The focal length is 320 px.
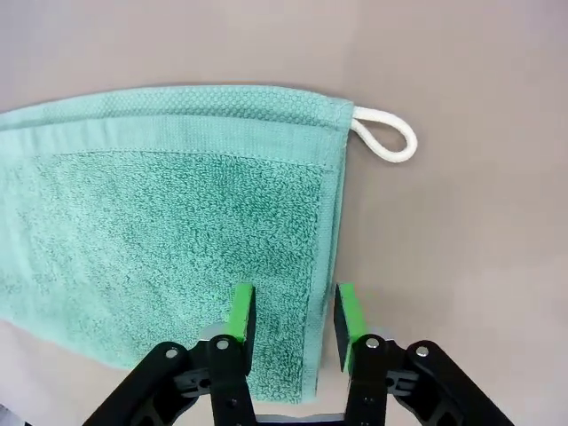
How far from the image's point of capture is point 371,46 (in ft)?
0.40

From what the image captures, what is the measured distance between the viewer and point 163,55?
134 mm

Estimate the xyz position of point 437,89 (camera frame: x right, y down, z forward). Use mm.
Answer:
(68, -59, 125)

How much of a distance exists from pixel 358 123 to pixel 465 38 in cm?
6.8

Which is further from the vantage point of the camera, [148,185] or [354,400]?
[148,185]

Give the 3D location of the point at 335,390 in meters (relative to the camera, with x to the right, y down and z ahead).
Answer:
(0.033, 0.113, 0.191)

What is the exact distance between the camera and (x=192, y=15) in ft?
0.41

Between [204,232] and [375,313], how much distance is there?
0.10 meters

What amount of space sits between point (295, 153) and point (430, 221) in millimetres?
73

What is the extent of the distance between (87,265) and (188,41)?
14.9 centimetres

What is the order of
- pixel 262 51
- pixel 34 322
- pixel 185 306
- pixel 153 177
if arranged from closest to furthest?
pixel 262 51 < pixel 153 177 < pixel 185 306 < pixel 34 322

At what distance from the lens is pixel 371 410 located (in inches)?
2.77

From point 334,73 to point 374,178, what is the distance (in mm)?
51

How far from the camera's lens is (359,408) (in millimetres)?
71

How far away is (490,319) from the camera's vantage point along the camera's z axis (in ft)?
0.52

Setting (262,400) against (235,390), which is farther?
(262,400)

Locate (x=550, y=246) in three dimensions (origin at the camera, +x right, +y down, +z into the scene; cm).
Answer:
(15.2, 1.5, 13.9)

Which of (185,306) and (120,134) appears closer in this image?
(120,134)

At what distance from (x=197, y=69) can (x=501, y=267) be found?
18.7 centimetres

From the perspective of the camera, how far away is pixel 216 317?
0.580 feet

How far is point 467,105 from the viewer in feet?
0.41

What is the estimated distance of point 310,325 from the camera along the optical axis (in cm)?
16.1

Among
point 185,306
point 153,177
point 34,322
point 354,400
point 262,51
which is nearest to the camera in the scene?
point 354,400
